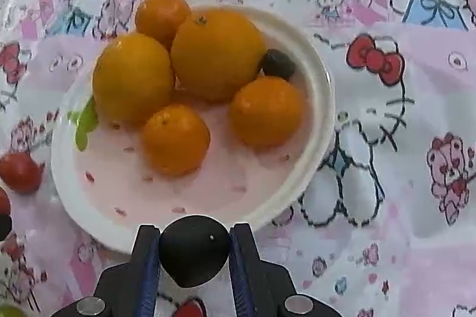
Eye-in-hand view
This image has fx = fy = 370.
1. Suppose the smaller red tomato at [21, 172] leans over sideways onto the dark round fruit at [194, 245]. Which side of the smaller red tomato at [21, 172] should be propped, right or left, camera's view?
right
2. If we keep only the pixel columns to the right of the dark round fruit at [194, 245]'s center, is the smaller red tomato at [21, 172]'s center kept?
no
